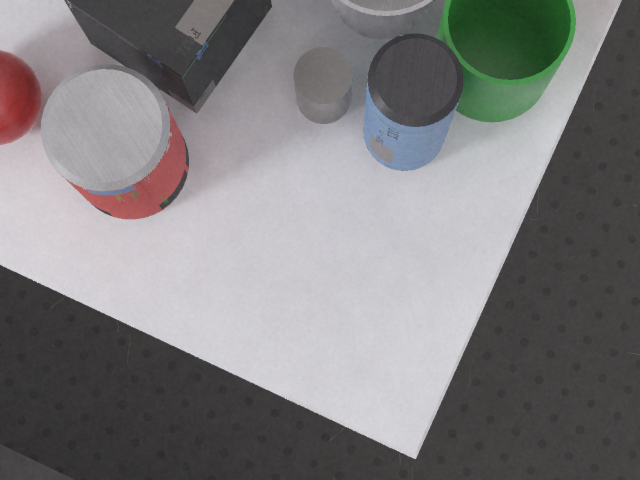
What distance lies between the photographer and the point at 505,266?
1.593 meters

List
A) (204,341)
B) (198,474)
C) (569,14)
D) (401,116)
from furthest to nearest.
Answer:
(198,474)
(204,341)
(569,14)
(401,116)

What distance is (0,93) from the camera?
832 millimetres

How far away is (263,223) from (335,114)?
84 mm

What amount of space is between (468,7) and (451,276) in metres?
0.173

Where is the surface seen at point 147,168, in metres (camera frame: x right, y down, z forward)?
(-0.098, -0.040, 0.769)

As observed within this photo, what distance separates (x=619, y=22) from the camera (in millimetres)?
1634

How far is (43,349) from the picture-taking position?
1585 millimetres

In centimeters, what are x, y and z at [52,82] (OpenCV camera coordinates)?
(-17.5, -10.3, 88.9)

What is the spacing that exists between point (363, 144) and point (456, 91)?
142 millimetres

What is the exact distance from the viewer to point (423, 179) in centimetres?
87.7

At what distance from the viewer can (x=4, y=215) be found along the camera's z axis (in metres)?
0.876

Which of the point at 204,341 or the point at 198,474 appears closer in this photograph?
the point at 204,341

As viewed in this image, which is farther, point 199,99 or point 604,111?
point 604,111

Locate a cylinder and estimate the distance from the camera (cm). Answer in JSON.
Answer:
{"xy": [323, 85], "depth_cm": 83.2}

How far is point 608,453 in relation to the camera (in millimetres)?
1561

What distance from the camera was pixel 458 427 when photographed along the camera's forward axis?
5.141ft

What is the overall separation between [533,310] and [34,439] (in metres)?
0.597
